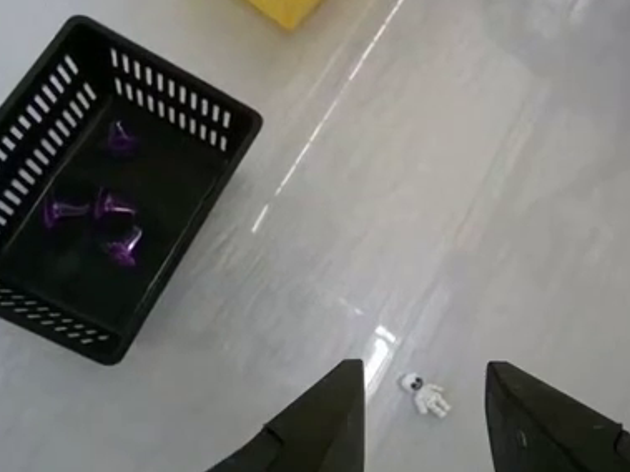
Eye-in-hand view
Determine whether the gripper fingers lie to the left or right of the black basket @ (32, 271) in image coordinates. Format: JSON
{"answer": "right"}
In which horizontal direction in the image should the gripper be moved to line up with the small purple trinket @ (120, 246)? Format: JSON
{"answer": "left"}
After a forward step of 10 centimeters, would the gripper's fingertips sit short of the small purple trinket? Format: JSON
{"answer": true}
